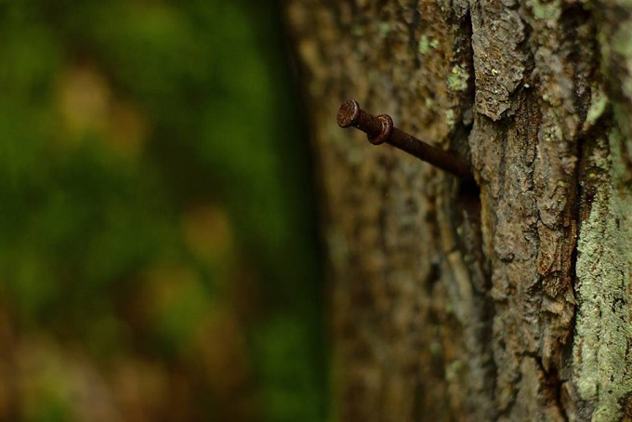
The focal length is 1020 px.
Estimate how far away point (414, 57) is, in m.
0.30
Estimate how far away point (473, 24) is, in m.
0.27
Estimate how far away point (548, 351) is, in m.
0.28
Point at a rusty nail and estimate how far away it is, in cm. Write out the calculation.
Location: (400, 139)
Edge pixels: (339, 109), (475, 182)
Size in pixels = sqrt((475 - 339)^2 + (182 - 109)^2) = 154 px
True size ≈ 4.2 cm
Depth = focal length * true size / size in pixels = 1020 * 4.2 / 154 = 27.8 cm
